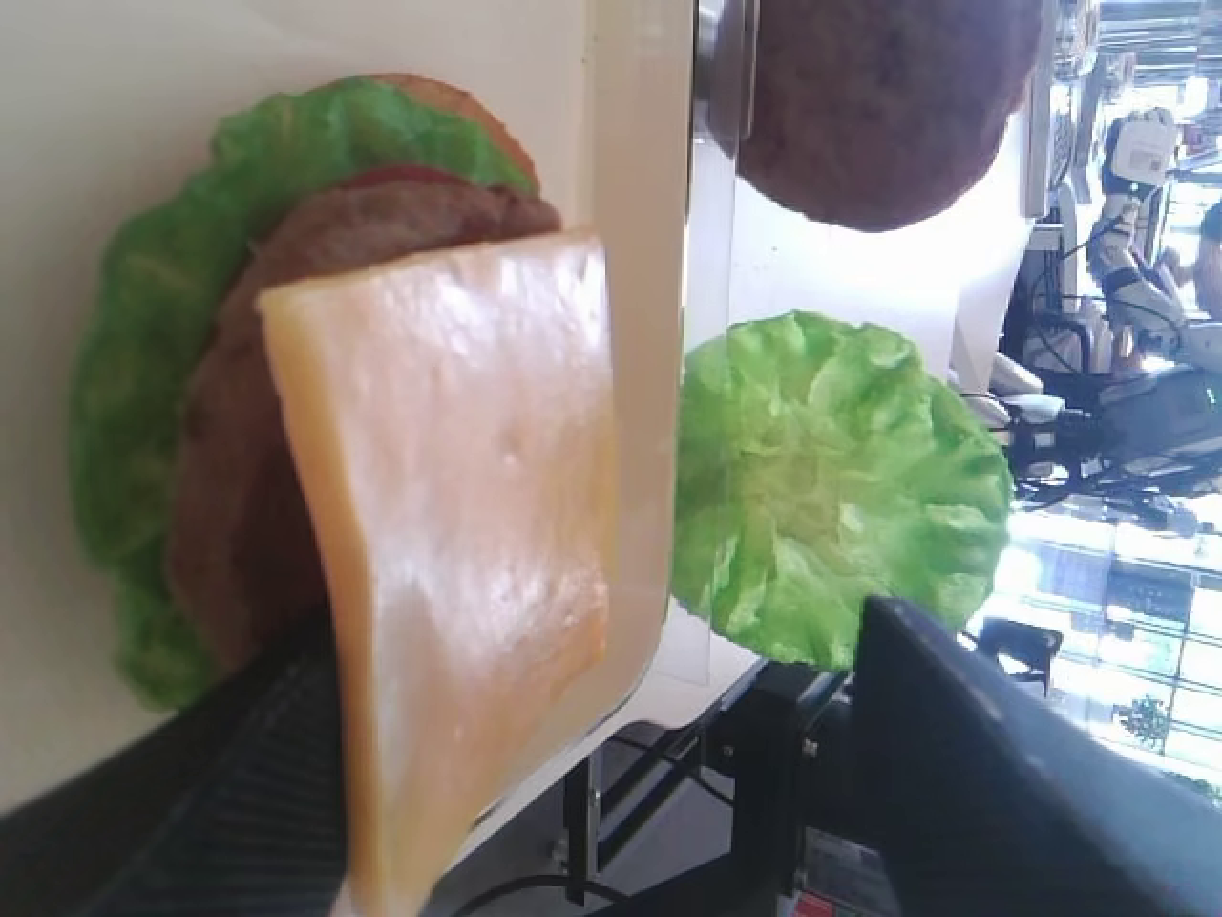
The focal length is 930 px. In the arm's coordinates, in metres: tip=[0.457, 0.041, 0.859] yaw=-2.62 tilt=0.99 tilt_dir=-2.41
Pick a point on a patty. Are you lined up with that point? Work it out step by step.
Patty: pixel (243, 564)
Spot straight below the gripper: (516, 606)
Offset right in the picture: about -0.025 m
Offset up in the picture: about 0.009 m
Picture right, in the arm's axes = (cos(yaw), sin(yaw)) = (cos(-2.62), sin(-2.62)) = (-0.867, -0.498)
Picture up, in the arm's axes = (-sin(yaw), cos(yaw)) = (0.498, -0.867)
Move = offset right * picture right + offset up * picture up = -0.025 * (-0.867, -0.498) + 0.009 * (0.498, -0.867) = (0.026, 0.005) m
Goal = tip + move = (0.457, 0.041) + (0.026, 0.005) = (0.483, 0.046) m
Distance to move = sqrt(0.026^2 + 0.005^2) = 0.026 m
Lined up (within 0.02 m)? 0.026 >= 0.02, so no
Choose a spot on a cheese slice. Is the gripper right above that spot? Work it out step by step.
Cheese slice: pixel (443, 381)
Spot straight below the gripper: (516, 606)
Offset right in the picture: about -0.012 m
Offset up in the picture: about 0.033 m
Picture right, in the arm's axes = (cos(yaw), sin(yaw)) = (cos(-2.62), sin(-2.62)) = (-0.867, -0.498)
Picture up, in the arm's axes = (-sin(yaw), cos(yaw)) = (0.498, -0.867)
Move = offset right * picture right + offset up * picture up = -0.012 * (-0.867, -0.498) + 0.033 * (0.498, -0.867) = (0.027, -0.023) m
Goal = tip + move = (0.457, 0.041) + (0.027, -0.023) = (0.484, 0.018) m
Distance to move = sqrt(0.027^2 + (-0.023)^2) = 0.035 m
Lined up (within 0.02 m)? 0.035 >= 0.02, so no
